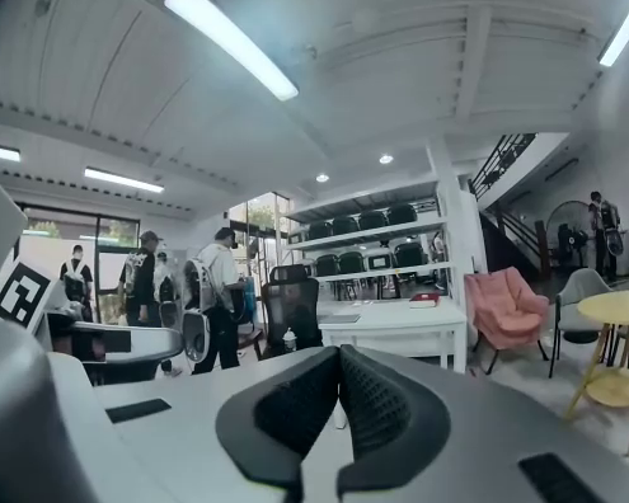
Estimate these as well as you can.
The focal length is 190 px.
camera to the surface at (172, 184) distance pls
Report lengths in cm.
365.2 cm

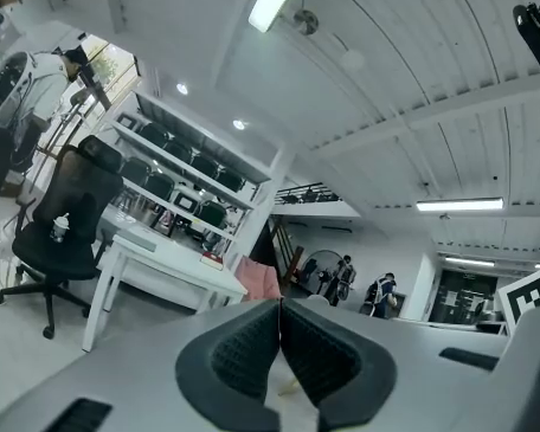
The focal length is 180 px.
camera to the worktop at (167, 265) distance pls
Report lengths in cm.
96.8 cm

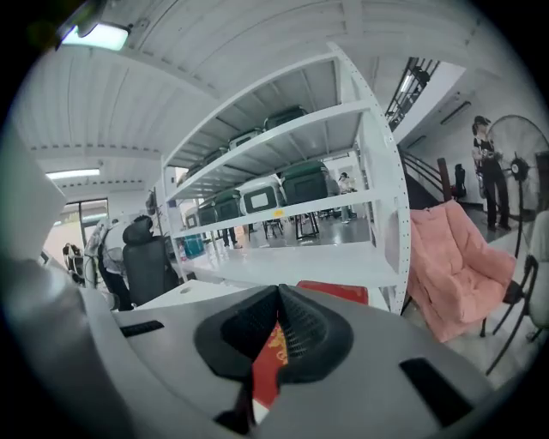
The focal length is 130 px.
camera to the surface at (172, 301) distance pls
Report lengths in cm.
42.1 cm

